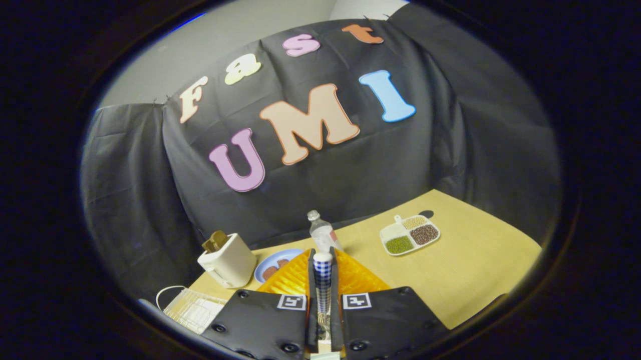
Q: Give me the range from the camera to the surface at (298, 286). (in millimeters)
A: 77
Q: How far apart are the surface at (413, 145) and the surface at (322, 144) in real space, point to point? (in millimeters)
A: 401
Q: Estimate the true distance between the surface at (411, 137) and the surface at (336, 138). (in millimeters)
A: 333
